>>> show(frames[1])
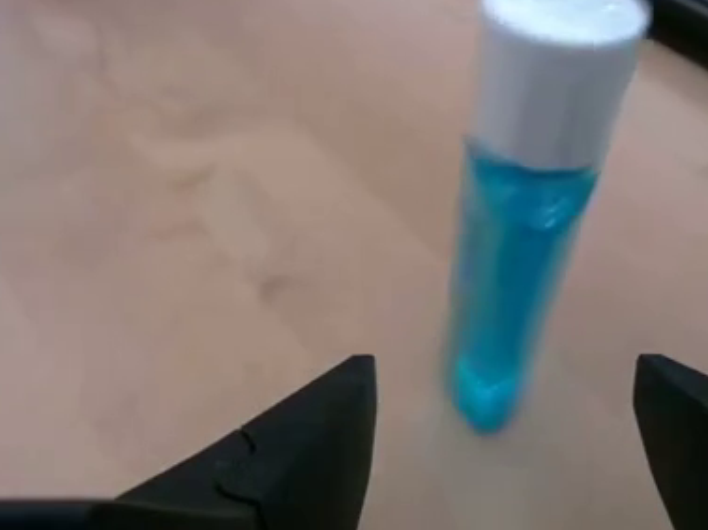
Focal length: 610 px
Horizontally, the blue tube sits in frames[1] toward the right.
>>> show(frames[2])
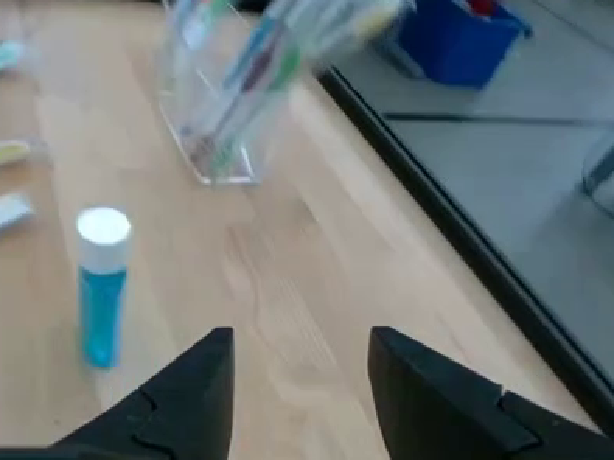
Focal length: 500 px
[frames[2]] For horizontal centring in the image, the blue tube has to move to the right.
